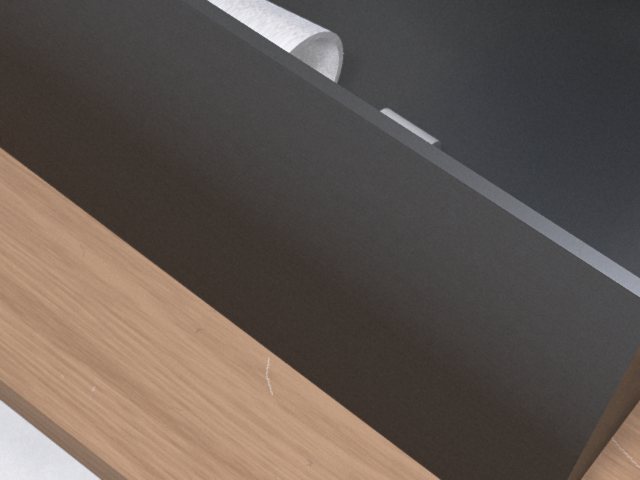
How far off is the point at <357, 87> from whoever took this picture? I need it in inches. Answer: 21.8 in.
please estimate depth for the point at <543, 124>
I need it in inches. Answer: 21.4 in.
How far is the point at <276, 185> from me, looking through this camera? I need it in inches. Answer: 15.1 in.
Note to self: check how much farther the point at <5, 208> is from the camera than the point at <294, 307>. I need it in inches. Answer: 3.0 in.
